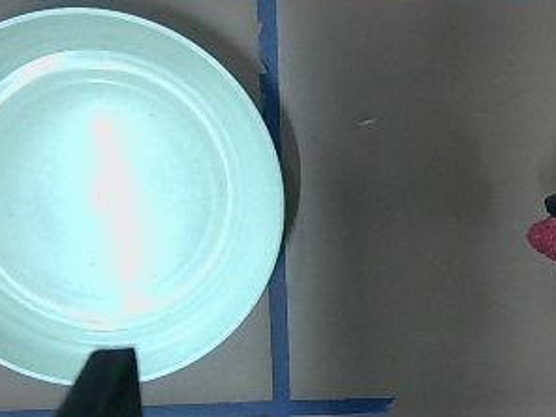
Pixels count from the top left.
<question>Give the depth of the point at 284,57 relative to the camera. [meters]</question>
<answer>Close to 0.439 m.</answer>
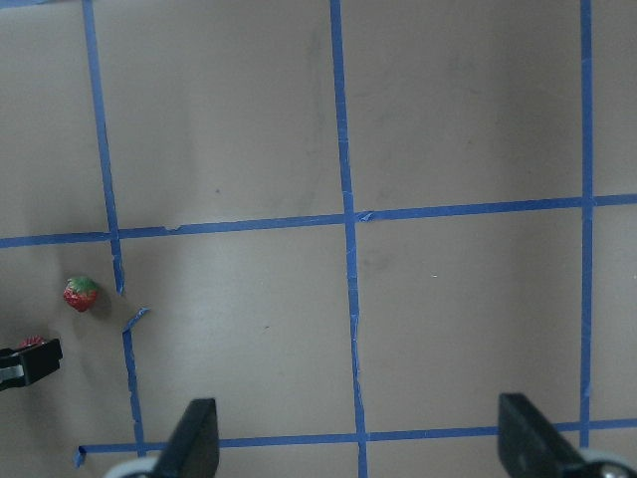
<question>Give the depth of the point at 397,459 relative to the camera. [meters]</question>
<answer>Close to 0.490 m.</answer>
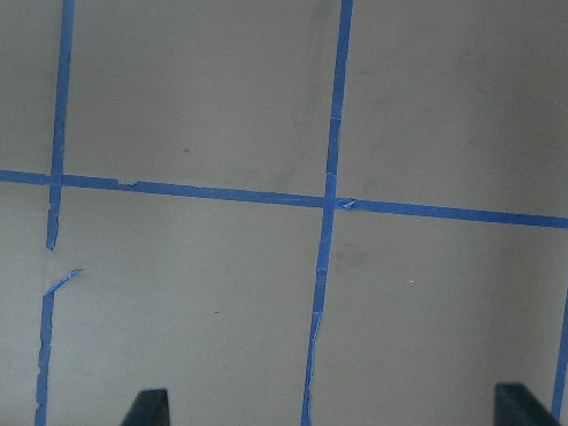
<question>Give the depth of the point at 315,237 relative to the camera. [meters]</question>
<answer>Close to 0.476 m.</answer>
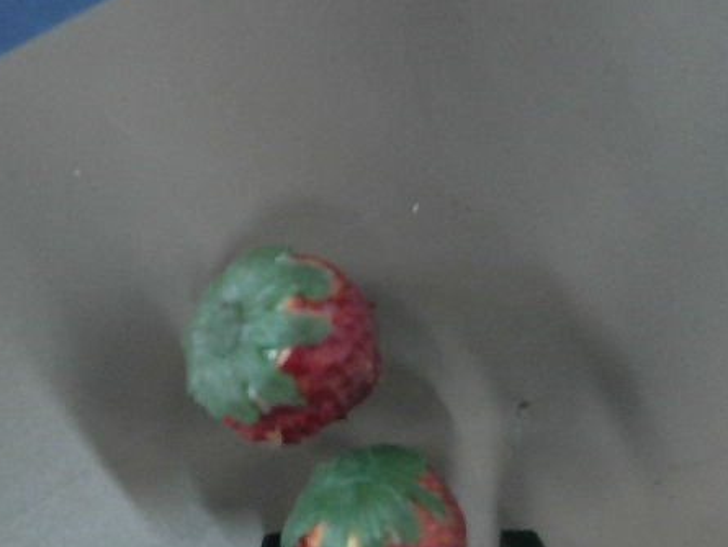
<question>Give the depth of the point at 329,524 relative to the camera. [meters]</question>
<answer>Close to 0.124 m.</answer>
